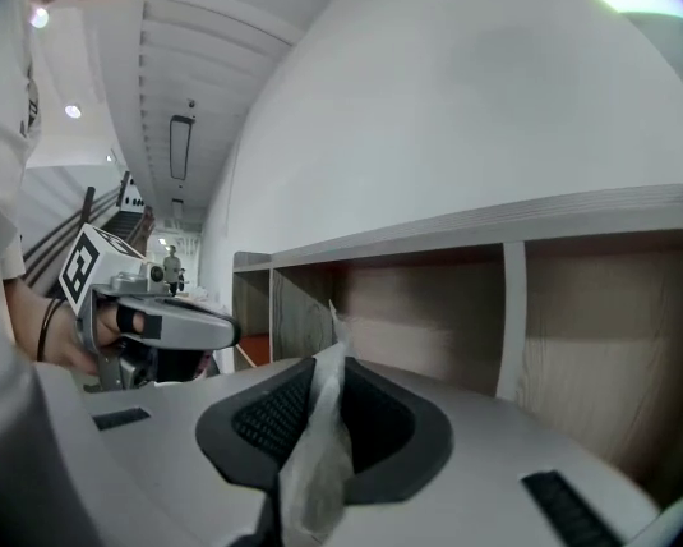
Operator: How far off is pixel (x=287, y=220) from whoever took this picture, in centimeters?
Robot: 56.6 cm
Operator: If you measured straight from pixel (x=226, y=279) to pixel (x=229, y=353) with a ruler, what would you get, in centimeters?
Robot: 50.7 cm
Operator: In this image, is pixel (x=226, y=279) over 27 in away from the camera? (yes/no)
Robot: yes
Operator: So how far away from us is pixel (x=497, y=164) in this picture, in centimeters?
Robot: 18.3 cm
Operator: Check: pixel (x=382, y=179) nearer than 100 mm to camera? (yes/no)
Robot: no
